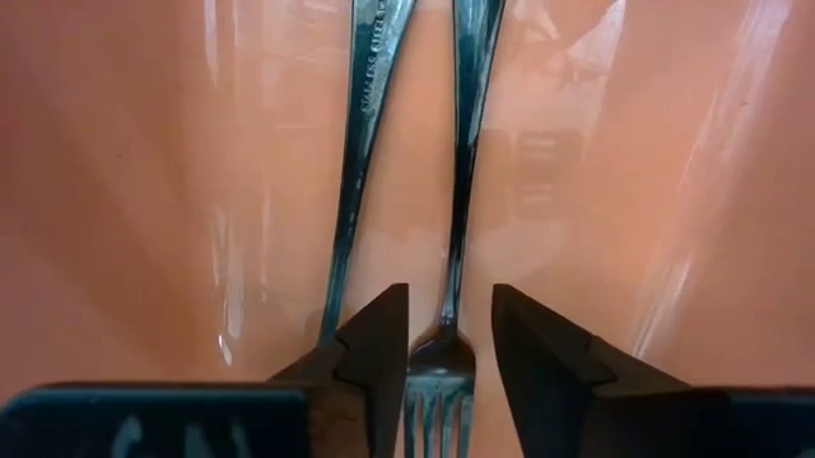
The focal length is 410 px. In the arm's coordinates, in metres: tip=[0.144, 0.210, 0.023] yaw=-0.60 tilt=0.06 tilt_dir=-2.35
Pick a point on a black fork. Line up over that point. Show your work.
Black fork: at (460, 191)
Spot straight below the gripper: (446, 259)
Gap right in the picture ≈ 0.003 m
Gap up in the picture ≈ 0.023 m
Picture right, in the arm's axes = (cos(yaw), sin(yaw)) = (cos(-0.60), sin(-0.60)) = (0.825, -0.565)
Picture up, in the arm's axes = (-sin(yaw), cos(yaw)) = (0.565, 0.825)
Move = gap right × picture right + gap up × picture up = 0.003 × (0.825, -0.565) + 0.023 × (0.565, 0.825) = (0.015, 0.017) m
New position = tip + move = (0.144, 0.210) + (0.015, 0.017) = (0.159, 0.227) m
Length of the move = √(0.015² + 0.017²) = 0.023 m
Lined up already (within 0.02 m)? 0.023 ≥ 0.02, so no
